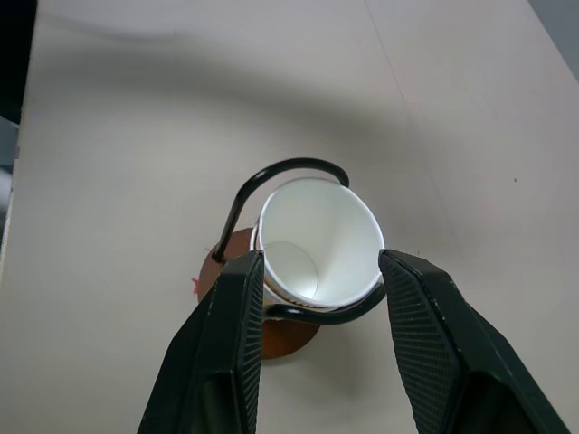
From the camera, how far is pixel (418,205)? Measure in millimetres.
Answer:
373
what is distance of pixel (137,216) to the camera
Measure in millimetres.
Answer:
281
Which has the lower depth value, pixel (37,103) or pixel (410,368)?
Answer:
pixel (410,368)
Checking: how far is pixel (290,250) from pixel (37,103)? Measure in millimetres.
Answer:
245
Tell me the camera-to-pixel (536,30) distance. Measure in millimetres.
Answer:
626
